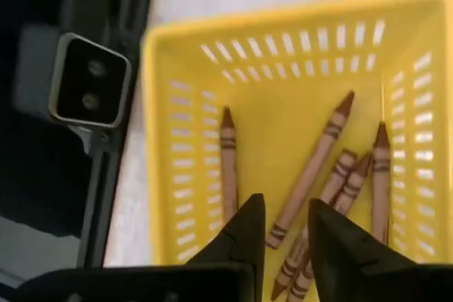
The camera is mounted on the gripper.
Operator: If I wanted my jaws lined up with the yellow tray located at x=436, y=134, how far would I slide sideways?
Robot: Estimate: 1.9 in to the right.
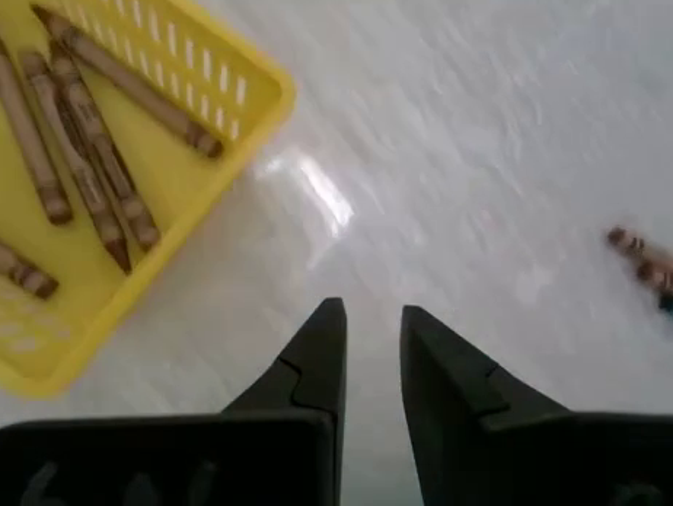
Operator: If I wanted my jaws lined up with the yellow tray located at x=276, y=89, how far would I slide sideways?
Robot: Estimate: 1.1 in to the left.
